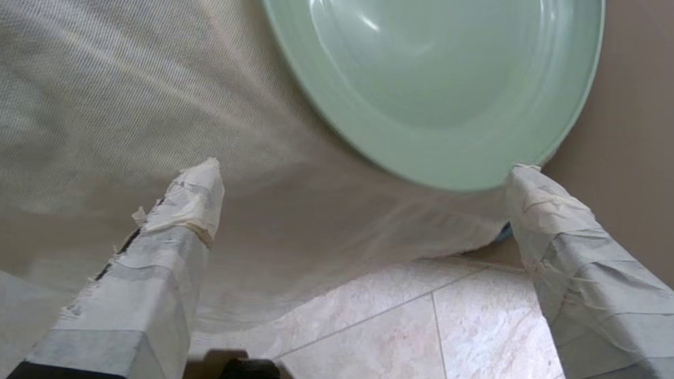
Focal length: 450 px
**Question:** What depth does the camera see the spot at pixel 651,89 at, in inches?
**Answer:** 9.5 in, roughly.

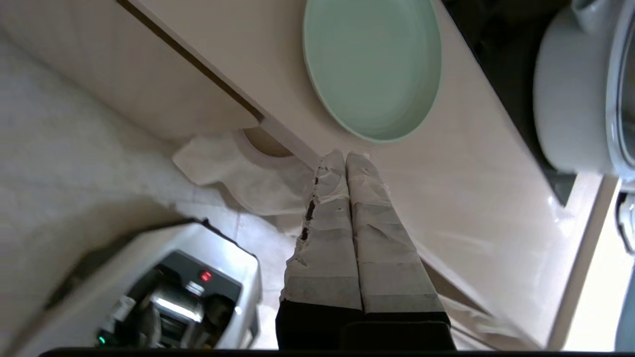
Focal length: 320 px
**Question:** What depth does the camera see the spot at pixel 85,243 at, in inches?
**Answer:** 39.5 in, roughly.

